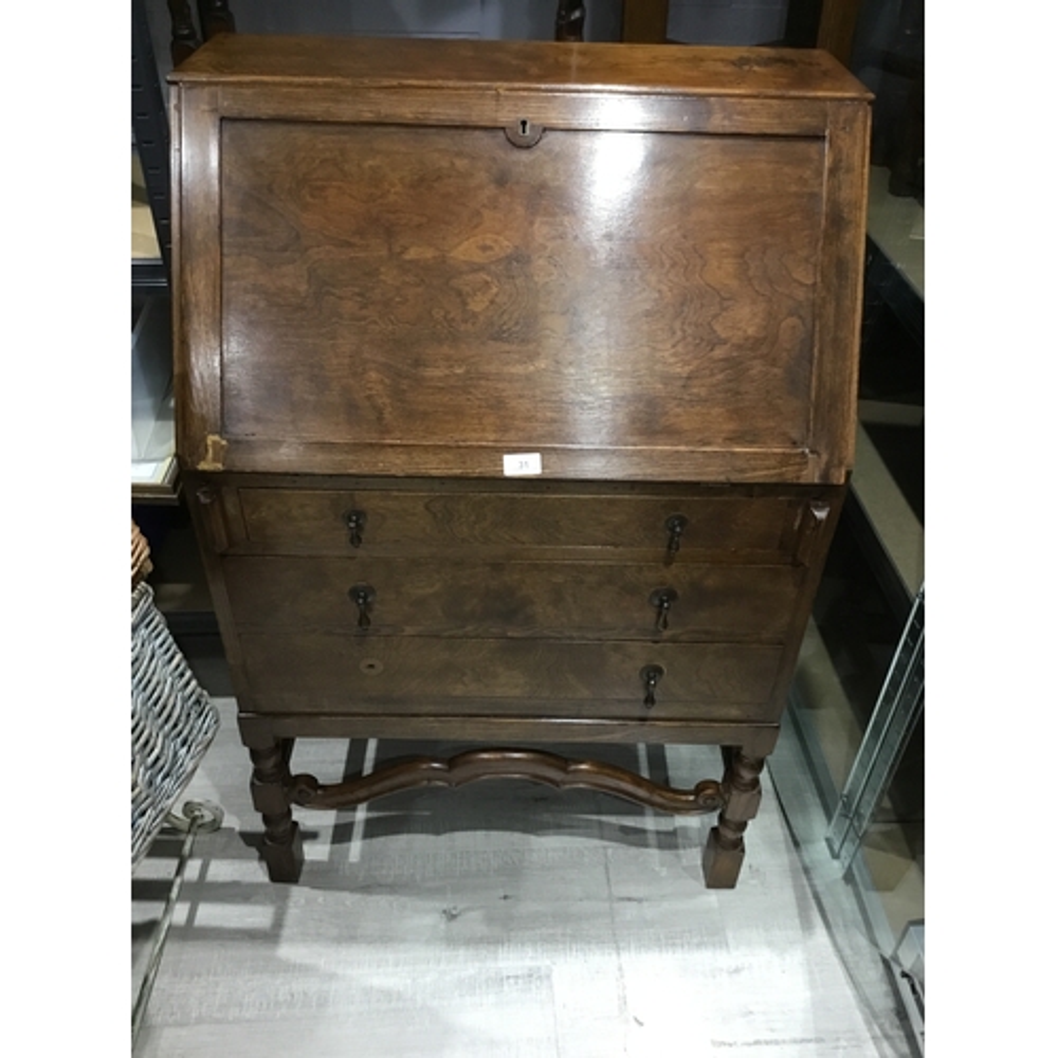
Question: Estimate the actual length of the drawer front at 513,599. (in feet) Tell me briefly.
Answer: 2.3 feet end to end.

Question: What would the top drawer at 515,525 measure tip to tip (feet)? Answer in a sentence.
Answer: I'd guess 2.3 feet.

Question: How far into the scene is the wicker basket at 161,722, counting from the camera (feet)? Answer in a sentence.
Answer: It's roughly 6.5 feet from the lens.

